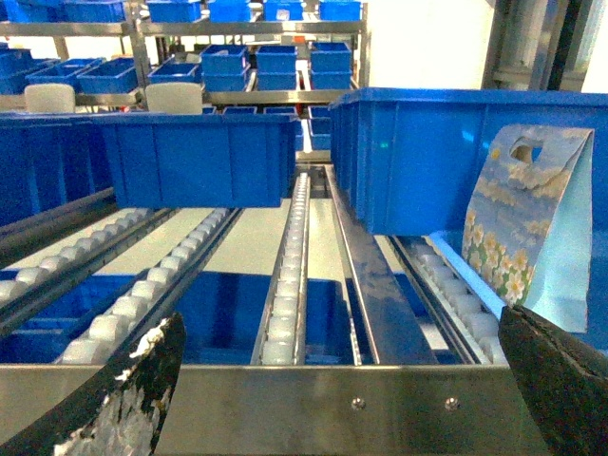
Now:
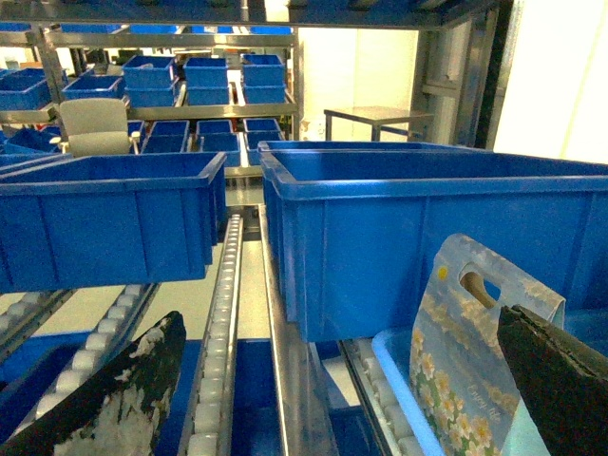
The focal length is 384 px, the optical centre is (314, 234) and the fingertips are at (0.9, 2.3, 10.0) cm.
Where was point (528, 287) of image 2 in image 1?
[566, 133]
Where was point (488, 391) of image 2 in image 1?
[527, 227]
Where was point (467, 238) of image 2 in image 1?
[519, 125]
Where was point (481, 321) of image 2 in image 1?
[525, 175]
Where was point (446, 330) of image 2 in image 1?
[495, 199]
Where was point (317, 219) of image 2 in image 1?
[389, 122]
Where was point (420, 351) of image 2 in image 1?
[472, 227]
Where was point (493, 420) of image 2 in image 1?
[530, 246]
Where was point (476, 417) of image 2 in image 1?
[516, 252]
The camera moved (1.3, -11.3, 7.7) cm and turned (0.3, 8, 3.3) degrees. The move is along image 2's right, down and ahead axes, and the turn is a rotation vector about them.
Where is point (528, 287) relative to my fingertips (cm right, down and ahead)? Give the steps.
Same point in image 1: (566, 133)
Lens distortion: small
With the camera's turn undone = (566, 133) rotated by (-0.3, -8, -3.3) degrees = (490, 131)
Shift in y = 131 − 287 = -156 px
Pixels from centre = 131 − 234 = -103 px
Depth = (focal length × move down − pixels from centre × move ahead) ÷ shift = (384 × (-11.3) − (-103) × 7.7) ÷ (-156) = (-4339.2 − (-793.1)) ÷ (-156) = -3546.1 ÷ (-156) = 22.7 cm
Right of the camera ≈ 12.8 cm
Down from the camera ≈ 3.2 cm
From the fingertips = (right, down, depth) − fingertips = (12.8, 3.2, 22.7) − (0.9, 2.3, 10.0) = (11.9, 0.9, 12.7) cm
Would closing now pinch that exact spot? no
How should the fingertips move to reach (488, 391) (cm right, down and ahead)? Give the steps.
Same point in image 1: (527, 227)
Lens distortion: small
With the camera's turn undone = (527, 227) rotated by (-0.3, -8, -3.3) degrees = (461, 219)
Shift in y = 219 − 391 = -172 px
Pixels from centre = 219 − 234 = -15 px
Depth = (focal length × move down − pixels from centre × move ahead) ÷ shift = (384 × (-11.3) − (-15) × 7.7) ÷ (-172) = (-4339.2 − (-115.5)) ÷ (-172) = -4223.7 ÷ (-172) = 24.6 cm
Right of the camera ≈ 11.3 cm
Down from the camera ≈ 10.2 cm
From the fingertips = (right, down, depth) − fingertips = (11.3, 10.2, 24.6) − (0.9, 2.3, 10.0) = (10.4, 7.9, 14.6) cm
Would closing now pinch that exact spot? no
